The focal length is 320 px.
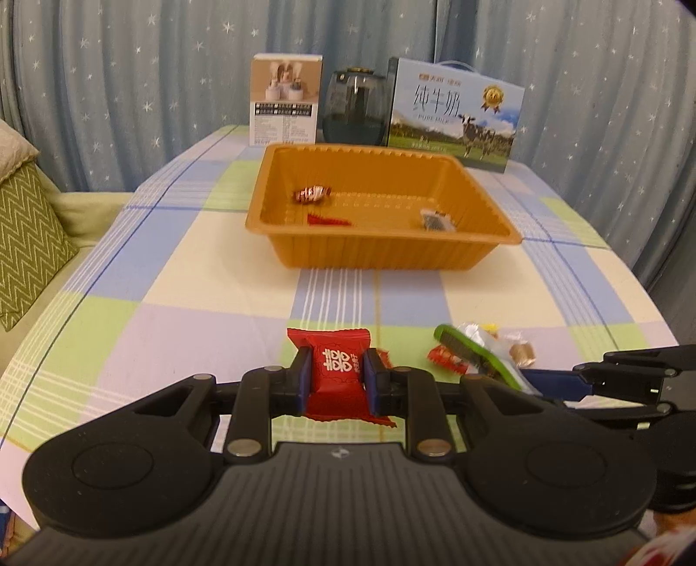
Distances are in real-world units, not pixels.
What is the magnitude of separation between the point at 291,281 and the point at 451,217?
0.799 ft

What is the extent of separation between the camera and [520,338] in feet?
0.900

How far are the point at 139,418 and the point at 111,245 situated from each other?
1.204 feet

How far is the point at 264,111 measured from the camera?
0.563 meters

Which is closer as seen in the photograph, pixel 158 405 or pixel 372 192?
pixel 158 405

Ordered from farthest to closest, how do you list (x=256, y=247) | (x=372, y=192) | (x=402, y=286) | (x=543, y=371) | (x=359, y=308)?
(x=372, y=192), (x=256, y=247), (x=402, y=286), (x=359, y=308), (x=543, y=371)

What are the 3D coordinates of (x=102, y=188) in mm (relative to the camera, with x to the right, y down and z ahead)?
(-840, -309, 894)

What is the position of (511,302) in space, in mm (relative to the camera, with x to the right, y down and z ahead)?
(189, 30, 321)

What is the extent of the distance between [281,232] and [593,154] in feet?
3.694

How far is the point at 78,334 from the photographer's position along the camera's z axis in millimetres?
230

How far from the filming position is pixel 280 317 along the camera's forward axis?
0.281 m

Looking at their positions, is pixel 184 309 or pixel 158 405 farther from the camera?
pixel 184 309

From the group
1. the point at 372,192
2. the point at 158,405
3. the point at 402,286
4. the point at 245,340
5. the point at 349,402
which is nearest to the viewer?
the point at 158,405

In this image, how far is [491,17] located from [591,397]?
2.715 ft

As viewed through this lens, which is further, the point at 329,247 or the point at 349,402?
the point at 329,247

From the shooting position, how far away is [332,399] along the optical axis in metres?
0.134

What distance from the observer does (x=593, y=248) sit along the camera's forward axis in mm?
434

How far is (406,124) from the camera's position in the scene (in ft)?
1.918

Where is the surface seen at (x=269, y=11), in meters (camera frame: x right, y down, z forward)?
(-0.173, -0.649, 0.590)

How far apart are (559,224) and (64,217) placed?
135.8 centimetres

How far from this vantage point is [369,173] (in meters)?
0.444

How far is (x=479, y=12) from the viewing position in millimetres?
533

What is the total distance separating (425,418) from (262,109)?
2.067 ft
